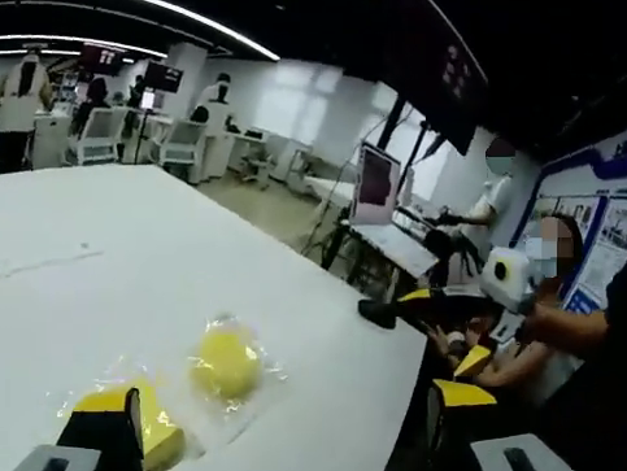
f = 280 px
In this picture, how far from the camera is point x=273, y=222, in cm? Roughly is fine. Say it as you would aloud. Three hundred thirty-eight centimetres.
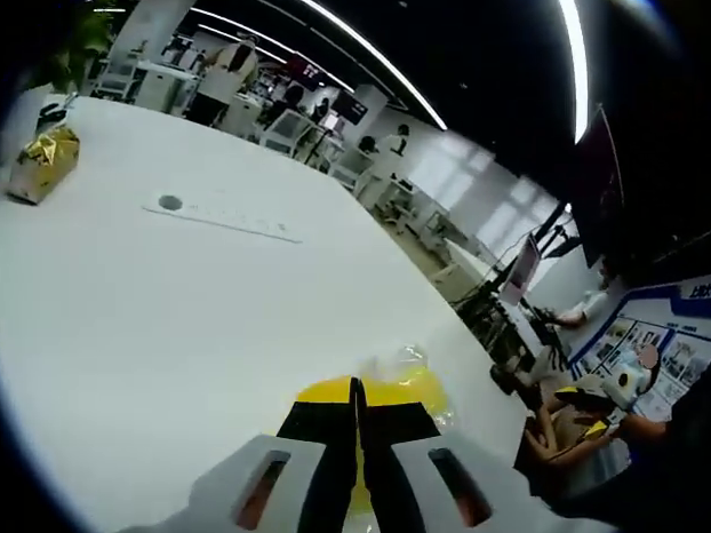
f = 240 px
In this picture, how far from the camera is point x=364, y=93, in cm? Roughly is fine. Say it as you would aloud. Five hundred sixty-three centimetres.
